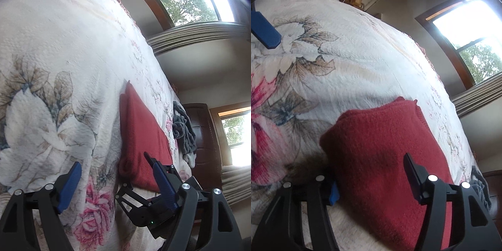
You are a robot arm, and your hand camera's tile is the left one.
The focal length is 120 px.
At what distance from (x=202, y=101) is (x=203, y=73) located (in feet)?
1.668

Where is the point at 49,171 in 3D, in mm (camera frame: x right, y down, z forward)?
(-75, 45, 93)

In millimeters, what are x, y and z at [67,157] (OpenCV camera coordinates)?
(-65, 35, 118)

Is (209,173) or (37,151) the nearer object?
(37,151)

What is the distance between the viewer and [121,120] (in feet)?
0.844

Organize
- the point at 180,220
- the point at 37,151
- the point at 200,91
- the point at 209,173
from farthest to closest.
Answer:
the point at 200,91
the point at 209,173
the point at 37,151
the point at 180,220

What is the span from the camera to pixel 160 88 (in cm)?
85.5

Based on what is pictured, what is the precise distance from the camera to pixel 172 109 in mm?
1055

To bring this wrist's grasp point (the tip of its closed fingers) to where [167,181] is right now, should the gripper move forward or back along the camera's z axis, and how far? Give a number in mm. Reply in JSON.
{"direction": "back", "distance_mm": 42}

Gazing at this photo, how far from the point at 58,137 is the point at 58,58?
0.115m

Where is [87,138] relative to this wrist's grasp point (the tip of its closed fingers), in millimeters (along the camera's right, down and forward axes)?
(-40, -25, 21)

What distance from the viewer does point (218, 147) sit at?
3.979 ft

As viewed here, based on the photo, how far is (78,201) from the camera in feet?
0.348

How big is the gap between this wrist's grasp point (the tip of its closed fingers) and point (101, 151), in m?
0.051

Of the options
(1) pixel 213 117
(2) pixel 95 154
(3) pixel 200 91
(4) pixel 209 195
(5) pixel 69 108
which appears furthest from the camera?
(3) pixel 200 91

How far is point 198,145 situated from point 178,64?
49.29 inches

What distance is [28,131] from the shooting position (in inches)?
3.31

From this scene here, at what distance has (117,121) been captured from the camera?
239mm

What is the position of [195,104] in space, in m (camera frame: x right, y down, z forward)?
(1.145, -0.346, 1.685)

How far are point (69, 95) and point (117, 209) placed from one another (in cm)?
20.4

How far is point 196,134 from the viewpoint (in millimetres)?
1437

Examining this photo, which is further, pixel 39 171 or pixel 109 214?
pixel 109 214

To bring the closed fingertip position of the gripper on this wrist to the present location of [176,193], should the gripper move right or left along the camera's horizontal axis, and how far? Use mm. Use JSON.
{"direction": "right", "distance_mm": 47}

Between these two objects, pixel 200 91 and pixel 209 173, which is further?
pixel 200 91

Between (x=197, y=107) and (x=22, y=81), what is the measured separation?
2055 mm

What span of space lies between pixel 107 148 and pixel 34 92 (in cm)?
13.6

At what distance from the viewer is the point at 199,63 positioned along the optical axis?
4.854 ft
